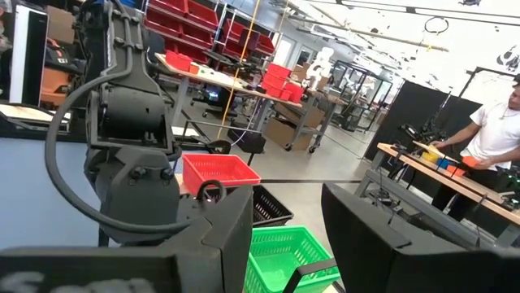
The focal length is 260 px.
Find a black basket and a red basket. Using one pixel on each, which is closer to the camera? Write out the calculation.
Black basket: pixel (268, 207), depth ≈ 55.1 cm
Red basket: pixel (224, 168), depth ≈ 62.4 cm
Depths: 55.1 < 62.4
Closer to the camera: black basket
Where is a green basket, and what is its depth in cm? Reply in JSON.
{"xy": [286, 247], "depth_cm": 47.7}
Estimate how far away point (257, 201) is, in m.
0.570
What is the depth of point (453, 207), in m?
2.389
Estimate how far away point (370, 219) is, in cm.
7.2
